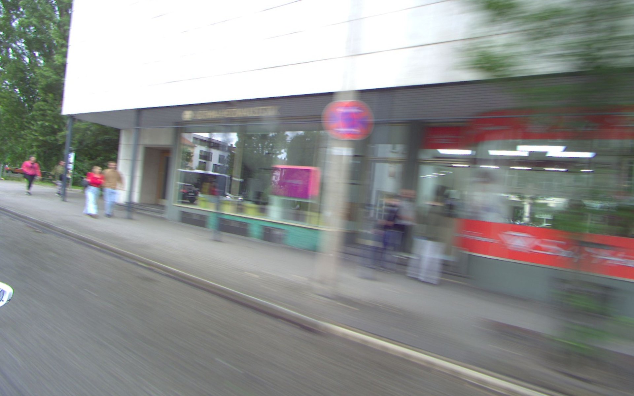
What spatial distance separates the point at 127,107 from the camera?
1112 cm

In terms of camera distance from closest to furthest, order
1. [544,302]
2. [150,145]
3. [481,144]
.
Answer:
[544,302] → [481,144] → [150,145]

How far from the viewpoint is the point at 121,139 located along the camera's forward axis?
51.5ft

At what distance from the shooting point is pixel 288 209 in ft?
36.7

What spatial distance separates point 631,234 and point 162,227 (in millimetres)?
11586

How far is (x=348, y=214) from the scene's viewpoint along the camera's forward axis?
11143 mm

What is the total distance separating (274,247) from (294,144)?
12.5 ft

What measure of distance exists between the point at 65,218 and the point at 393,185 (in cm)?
1011

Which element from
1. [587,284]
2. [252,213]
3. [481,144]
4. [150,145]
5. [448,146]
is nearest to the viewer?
[587,284]

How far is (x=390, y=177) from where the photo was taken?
1089cm

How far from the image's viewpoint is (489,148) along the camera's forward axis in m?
7.97

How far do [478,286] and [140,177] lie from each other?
1418 centimetres

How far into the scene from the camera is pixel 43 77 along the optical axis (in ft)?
78.6

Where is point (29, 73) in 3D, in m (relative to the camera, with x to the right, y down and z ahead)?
(-20.53, -9.12, 23.13)

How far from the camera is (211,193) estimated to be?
575 inches

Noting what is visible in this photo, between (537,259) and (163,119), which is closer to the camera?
(537,259)

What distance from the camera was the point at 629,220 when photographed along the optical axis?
6240 millimetres

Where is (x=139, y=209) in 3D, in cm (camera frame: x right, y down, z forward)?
(-737, 10, 1345)

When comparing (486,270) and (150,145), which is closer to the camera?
(486,270)

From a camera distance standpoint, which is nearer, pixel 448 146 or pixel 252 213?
pixel 448 146

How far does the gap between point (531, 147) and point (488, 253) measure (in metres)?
2.54

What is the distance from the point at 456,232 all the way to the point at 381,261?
2093 mm

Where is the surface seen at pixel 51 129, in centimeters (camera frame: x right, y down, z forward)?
(-1970, -549, 2404)
